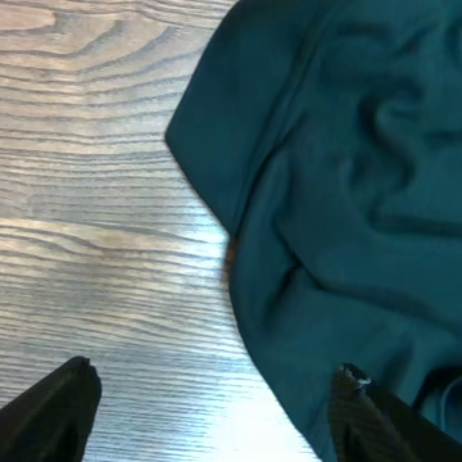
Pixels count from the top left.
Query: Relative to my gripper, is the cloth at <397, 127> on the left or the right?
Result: Right
